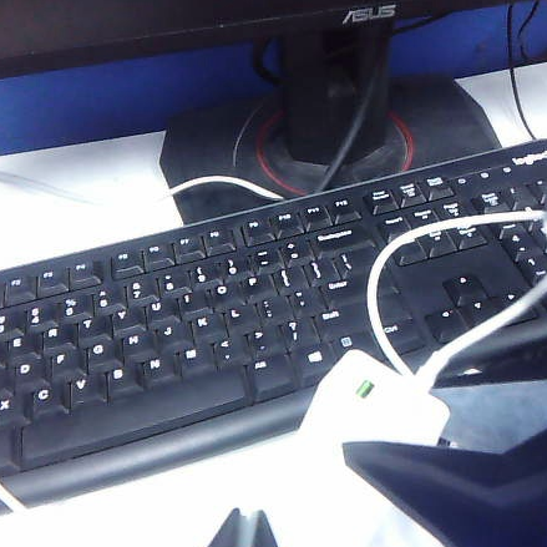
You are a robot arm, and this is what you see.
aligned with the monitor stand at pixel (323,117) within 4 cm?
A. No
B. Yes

B. Yes

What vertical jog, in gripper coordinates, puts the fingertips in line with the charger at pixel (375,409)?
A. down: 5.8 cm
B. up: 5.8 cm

A. down: 5.8 cm

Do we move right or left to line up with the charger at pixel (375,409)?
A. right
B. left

A. right

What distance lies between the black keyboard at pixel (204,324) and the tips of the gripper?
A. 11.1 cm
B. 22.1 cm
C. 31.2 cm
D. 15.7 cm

B. 22.1 cm

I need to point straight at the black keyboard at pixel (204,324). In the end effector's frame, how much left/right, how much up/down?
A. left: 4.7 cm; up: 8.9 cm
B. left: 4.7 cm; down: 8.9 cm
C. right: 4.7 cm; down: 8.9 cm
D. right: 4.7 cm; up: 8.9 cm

B. left: 4.7 cm; down: 8.9 cm

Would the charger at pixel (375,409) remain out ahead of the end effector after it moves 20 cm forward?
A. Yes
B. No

B. No

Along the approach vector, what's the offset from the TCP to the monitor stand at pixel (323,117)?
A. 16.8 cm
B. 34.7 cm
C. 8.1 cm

B. 34.7 cm

